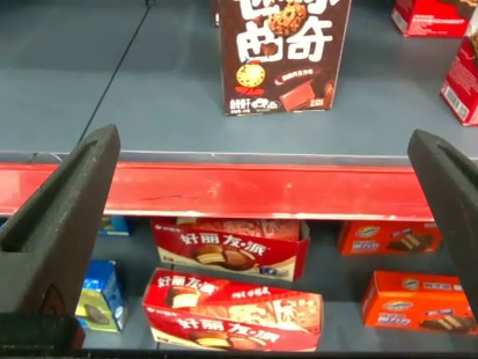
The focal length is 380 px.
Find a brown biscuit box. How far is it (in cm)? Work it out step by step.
Pixel: (284, 22)
Edges: (220, 28), (345, 28)
Size in pixels = 345 - 220 = 125 px
True size ≈ 8.8 cm
Distance = focal length · true size / size in pixels = 380 · 8.8 / 125 = 26.8 cm
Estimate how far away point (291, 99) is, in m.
0.301
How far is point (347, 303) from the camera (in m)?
0.598
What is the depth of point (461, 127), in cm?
29.4
